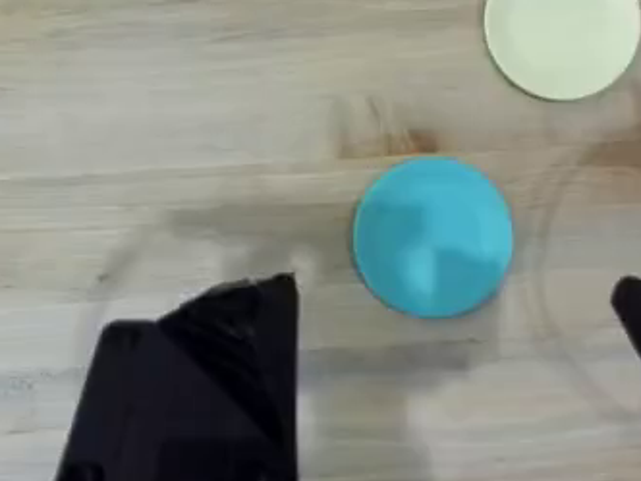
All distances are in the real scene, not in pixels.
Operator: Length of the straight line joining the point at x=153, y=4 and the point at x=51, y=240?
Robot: My estimate is 18.7 cm.
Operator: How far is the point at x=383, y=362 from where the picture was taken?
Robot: About 51.3 cm from the camera.
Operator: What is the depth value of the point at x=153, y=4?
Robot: Looks like 51.0 cm.
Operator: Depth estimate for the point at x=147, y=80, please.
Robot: It's roughly 50.8 cm from the lens.
